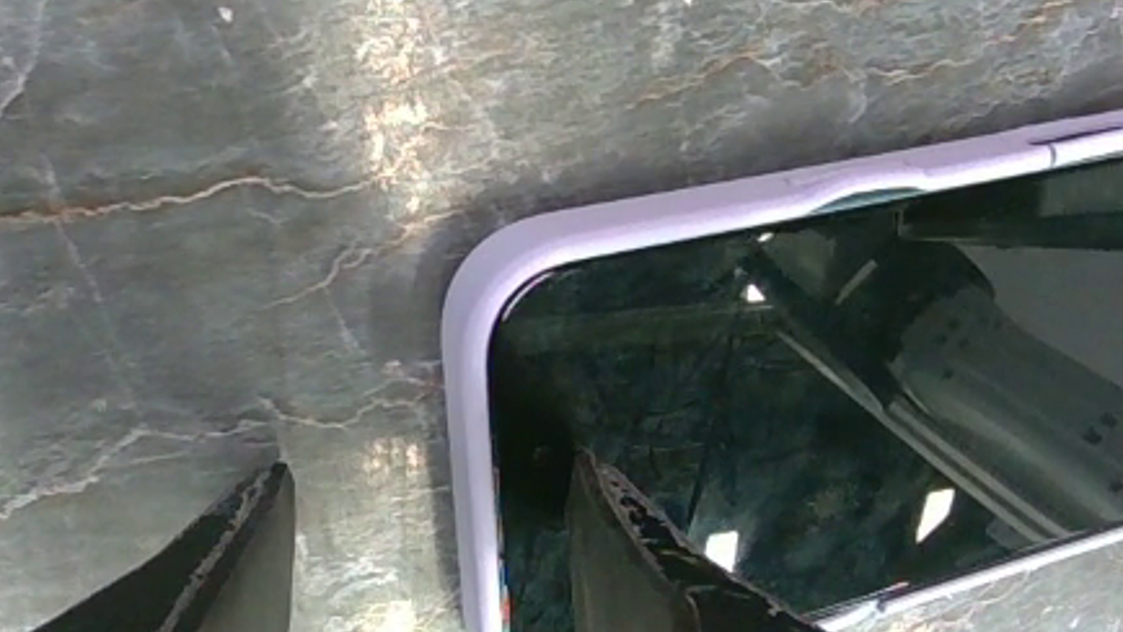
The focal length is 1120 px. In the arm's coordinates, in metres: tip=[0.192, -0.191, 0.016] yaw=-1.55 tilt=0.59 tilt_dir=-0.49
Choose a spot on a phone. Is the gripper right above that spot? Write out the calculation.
Phone: pixel (932, 361)
Where the gripper would land: (412, 463)
Error right in the image ≈ 0.079 m
Error up in the image ≈ 0.009 m
Image right, in the arm's axes = (cos(yaw), sin(yaw)) = (cos(-1.55), sin(-1.55)) = (0.021, -1.000)
Image up, in the arm's axes = (-sin(yaw), cos(yaw)) = (1.000, 0.021)
Move = error right × image right + error up × image up = 0.079 × (0.021, -1.000) + 0.009 × (1.000, 0.021) = (0.011, -0.079) m
New position = tip + move = (0.192, -0.191) + (0.011, -0.079) = (0.203, -0.270) m
Length of the move = √(0.011² + (-0.079)²) = 0.080 m
Lined up (within 0.02 m)? 0.080 ≥ 0.02, so no
